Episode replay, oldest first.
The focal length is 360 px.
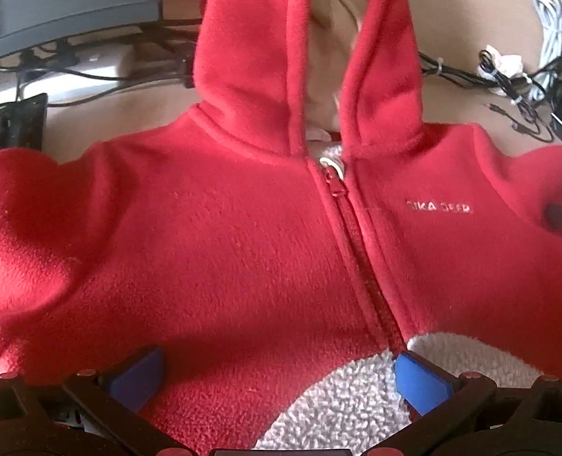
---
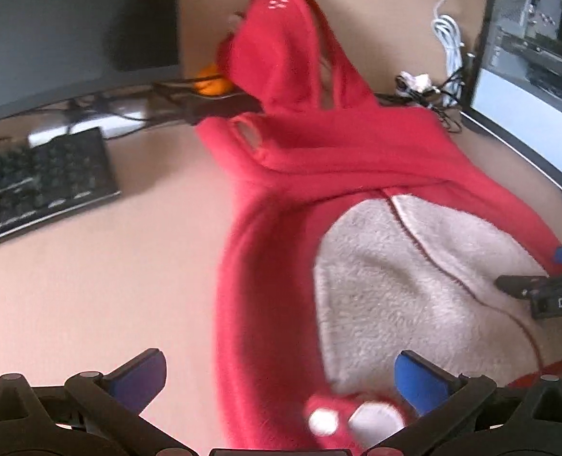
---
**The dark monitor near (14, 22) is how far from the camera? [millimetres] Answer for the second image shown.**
~264mm.

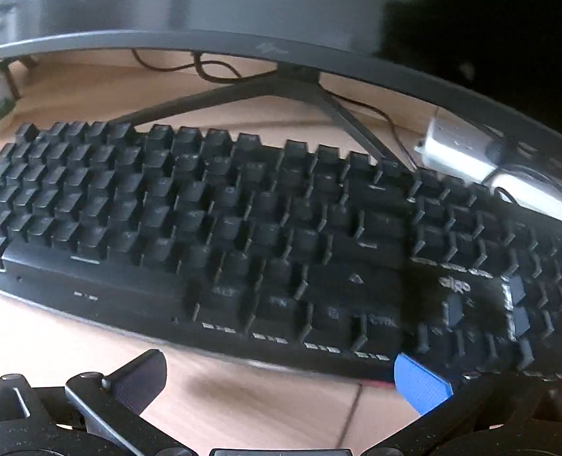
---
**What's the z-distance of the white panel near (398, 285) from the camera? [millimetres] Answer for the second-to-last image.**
~249mm.

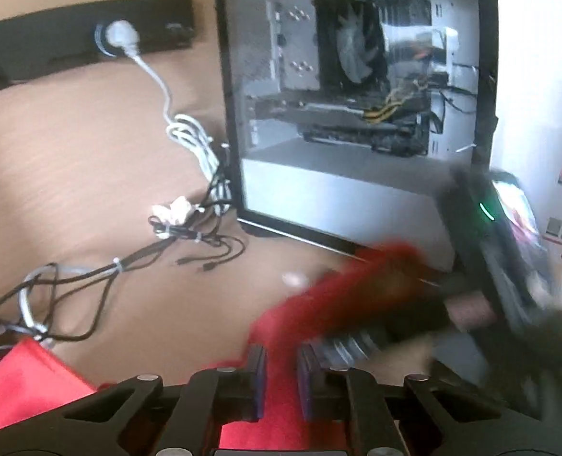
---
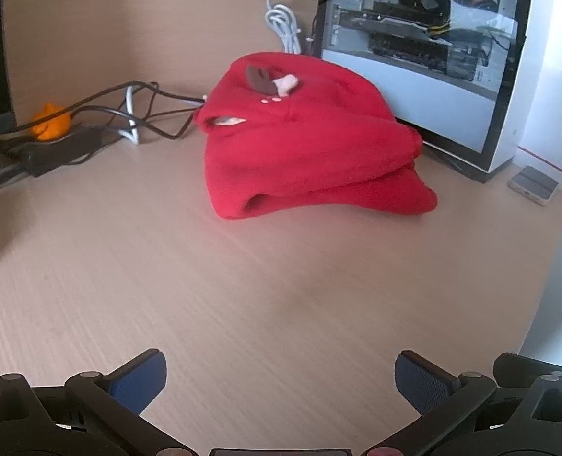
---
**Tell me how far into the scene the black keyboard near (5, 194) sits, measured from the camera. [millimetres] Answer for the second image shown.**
~279mm.

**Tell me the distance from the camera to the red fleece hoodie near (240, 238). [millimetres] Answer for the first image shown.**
~189mm.

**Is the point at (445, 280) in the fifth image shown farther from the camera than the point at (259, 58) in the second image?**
Nope.

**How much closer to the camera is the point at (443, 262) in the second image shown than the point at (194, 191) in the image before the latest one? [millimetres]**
296mm.

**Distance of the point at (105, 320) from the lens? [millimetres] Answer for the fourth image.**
~380mm.

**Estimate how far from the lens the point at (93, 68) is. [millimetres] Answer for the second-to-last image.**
~380mm.

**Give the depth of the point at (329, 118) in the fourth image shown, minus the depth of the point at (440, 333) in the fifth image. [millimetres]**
190mm.

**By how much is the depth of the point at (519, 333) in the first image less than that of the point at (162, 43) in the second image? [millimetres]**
180mm.

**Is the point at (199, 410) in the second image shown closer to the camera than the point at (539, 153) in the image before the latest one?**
Yep.

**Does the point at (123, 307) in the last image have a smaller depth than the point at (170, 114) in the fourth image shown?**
Yep.

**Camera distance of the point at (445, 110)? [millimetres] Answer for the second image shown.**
~589mm.

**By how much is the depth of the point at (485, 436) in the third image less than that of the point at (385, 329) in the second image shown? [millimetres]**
164mm.

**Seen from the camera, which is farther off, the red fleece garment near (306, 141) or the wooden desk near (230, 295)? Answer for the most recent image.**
The red fleece garment.

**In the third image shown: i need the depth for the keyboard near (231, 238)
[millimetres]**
~167mm.

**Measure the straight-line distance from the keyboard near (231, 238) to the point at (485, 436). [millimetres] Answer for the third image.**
~134mm.

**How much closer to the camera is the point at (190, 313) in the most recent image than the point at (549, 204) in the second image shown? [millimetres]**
174mm.

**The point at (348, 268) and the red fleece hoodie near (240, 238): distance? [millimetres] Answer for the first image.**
~58mm.

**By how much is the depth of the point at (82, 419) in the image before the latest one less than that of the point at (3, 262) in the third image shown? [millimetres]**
87mm.

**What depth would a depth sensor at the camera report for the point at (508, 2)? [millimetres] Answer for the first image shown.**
~321mm.

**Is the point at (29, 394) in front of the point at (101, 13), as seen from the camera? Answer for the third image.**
Yep.

